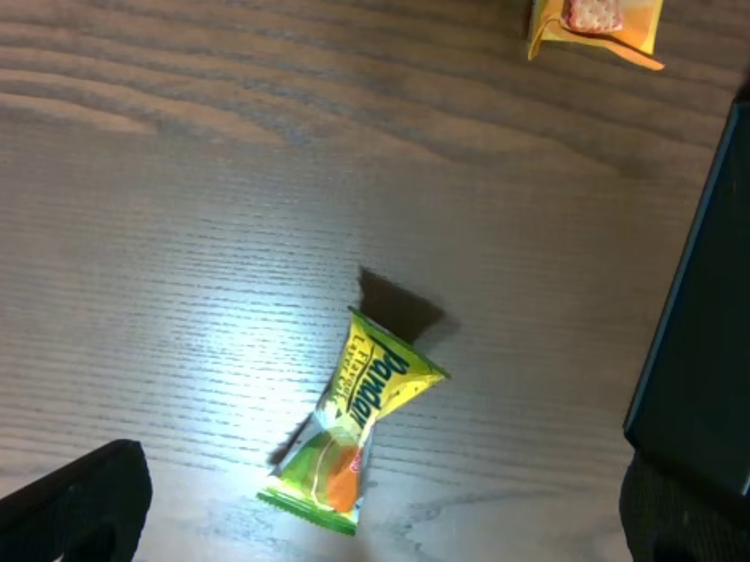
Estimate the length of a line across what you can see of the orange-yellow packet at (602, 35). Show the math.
Real span ~ 5.1 cm
Opposite edges: (528, 35), (655, 35)
Apparent span = 655 - 528 = 127 px
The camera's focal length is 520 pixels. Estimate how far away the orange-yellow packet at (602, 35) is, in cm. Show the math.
Depth = focal length * real span / apparent span = 520 * 5.1 / 127 = 20.9 cm
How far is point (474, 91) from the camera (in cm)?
23.8
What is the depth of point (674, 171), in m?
0.252
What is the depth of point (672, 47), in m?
0.236
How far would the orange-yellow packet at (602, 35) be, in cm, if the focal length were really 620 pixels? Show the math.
Depth = focal length * real span / apparent span = 620 * 5.1 / 127 = 24.9 cm
